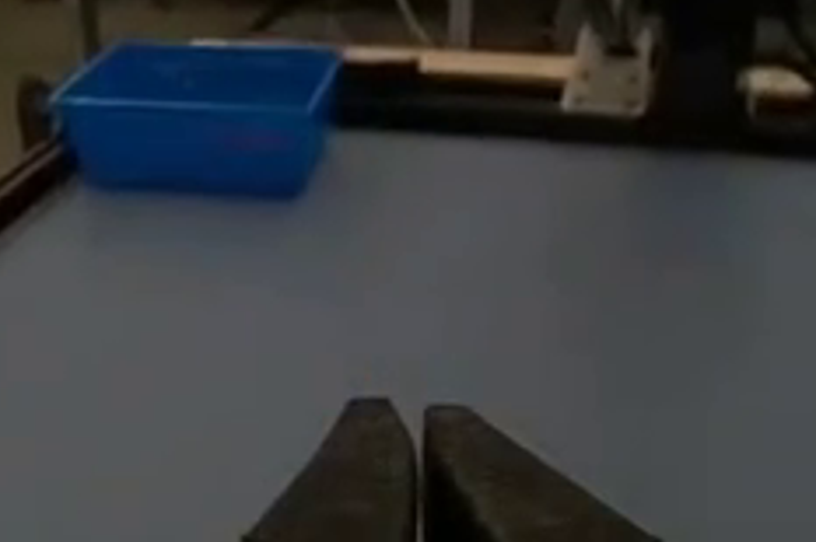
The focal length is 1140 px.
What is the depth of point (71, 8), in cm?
349.9
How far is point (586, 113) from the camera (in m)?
0.699
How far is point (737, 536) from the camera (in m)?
0.376
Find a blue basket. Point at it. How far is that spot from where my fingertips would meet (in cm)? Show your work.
Where the fingertips would meet: pixel (428, 465), depth ≈ 11.0 cm
Blue basket: pixel (194, 117), depth ≈ 61.5 cm
Forward = object depth - fingertip depth = 61.5 - 11.0 = 50.5 cm
Right of the fingertips ≈ -8.0 cm
Down from the fingertips ≈ -10.0 cm
Total distance = √(forward² + right² + down²) = √(50.5² + (-8.0)² + (-10.0)²) = 52.1 cm
